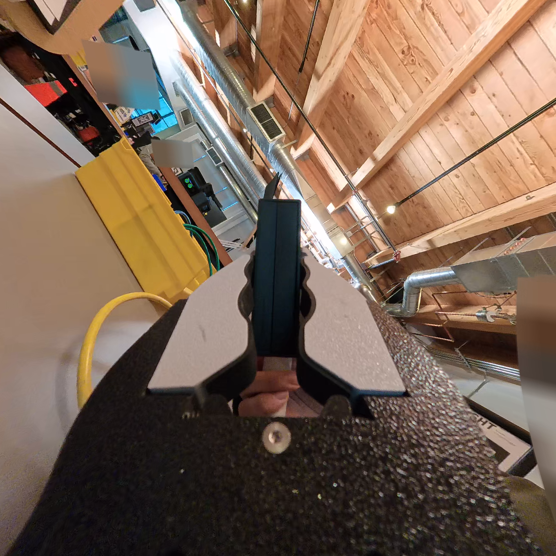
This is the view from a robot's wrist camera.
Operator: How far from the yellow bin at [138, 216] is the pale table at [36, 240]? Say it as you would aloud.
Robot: Nineteen centimetres
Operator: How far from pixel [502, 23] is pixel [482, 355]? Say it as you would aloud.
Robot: Three hundred forty-one centimetres
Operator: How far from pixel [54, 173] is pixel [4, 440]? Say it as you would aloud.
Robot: Thirty-six centimetres
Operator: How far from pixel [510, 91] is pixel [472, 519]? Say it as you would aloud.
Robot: Two hundred ninety-seven centimetres
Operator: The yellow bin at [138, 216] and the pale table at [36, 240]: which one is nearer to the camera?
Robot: The pale table
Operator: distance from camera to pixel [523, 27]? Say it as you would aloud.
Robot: One hundred sixty-three centimetres
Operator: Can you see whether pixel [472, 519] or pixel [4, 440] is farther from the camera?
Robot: Pixel [4, 440]
